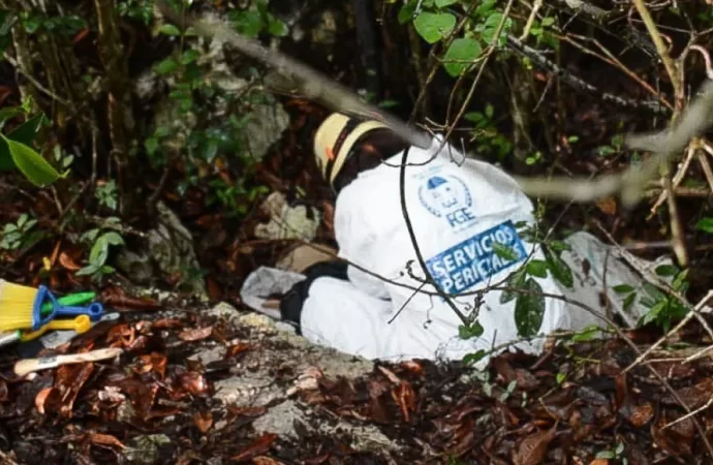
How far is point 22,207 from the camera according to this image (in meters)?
2.91

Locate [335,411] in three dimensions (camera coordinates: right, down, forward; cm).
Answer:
(-5, 44, 220)

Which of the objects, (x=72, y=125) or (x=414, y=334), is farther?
(x=72, y=125)

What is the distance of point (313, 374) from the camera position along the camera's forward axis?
2.33 m

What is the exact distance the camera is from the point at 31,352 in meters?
2.40

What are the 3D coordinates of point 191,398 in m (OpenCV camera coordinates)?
(-0.41, 0.41, 2.24)

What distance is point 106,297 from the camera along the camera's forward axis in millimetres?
2650

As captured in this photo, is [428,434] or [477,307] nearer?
[477,307]

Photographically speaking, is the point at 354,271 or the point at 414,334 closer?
the point at 414,334

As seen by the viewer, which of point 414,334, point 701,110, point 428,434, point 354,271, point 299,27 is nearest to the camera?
point 701,110

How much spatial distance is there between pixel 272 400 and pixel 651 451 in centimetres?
90

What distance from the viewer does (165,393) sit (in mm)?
2246

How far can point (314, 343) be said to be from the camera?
8.84 ft

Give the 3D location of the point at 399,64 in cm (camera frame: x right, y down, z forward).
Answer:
(17, -67, 360)

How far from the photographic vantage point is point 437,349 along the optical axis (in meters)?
2.47

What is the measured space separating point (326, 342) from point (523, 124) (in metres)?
1.14

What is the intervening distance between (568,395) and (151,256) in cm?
159

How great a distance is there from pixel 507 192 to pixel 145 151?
1.36 m

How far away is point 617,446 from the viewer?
200 centimetres

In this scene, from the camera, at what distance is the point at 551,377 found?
2.29 m

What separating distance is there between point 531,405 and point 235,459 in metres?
0.71

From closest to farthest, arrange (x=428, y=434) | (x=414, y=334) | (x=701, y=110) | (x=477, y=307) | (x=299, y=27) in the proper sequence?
(x=701, y=110)
(x=477, y=307)
(x=428, y=434)
(x=414, y=334)
(x=299, y=27)

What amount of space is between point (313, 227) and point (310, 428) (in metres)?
1.65
